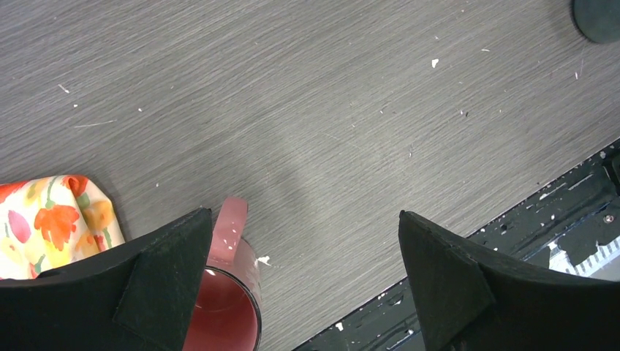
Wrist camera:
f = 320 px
- From the wrist camera's view, on which side of the gripper, right or left, could another object sit without sharing the pink cup near (227,322)'s side?
= right
- Would the pink cup near (227,322) survive a crop that discards everything to the left of the gripper?
= no
